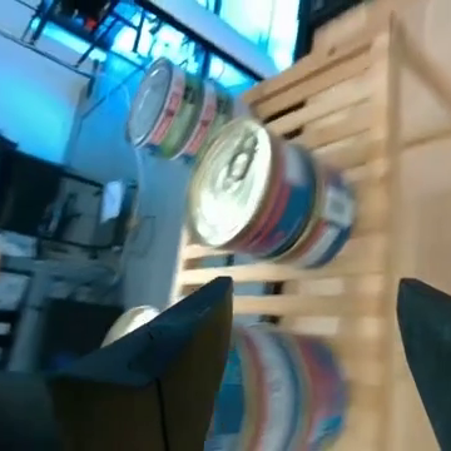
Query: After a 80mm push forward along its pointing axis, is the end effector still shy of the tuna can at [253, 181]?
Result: Yep
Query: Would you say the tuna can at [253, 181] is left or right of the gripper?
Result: Left
